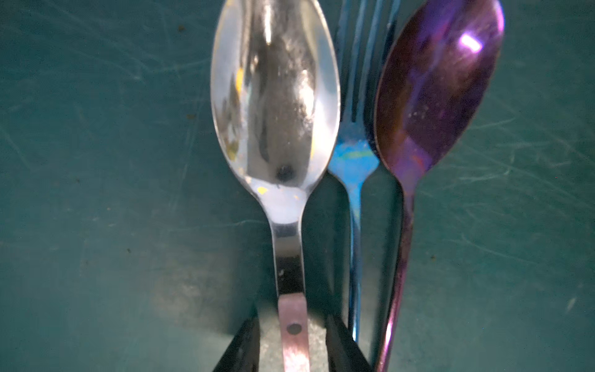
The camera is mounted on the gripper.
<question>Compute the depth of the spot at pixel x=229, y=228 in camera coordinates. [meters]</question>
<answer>roughly 0.089 meters</answer>
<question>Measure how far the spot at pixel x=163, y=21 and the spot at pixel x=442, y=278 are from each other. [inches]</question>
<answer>roughly 6.0 inches</answer>
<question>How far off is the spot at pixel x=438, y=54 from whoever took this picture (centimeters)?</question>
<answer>roughly 6.9 centimeters</answer>
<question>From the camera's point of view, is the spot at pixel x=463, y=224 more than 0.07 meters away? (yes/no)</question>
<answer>yes</answer>
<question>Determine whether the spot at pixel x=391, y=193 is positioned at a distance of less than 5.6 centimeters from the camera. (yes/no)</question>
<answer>no</answer>
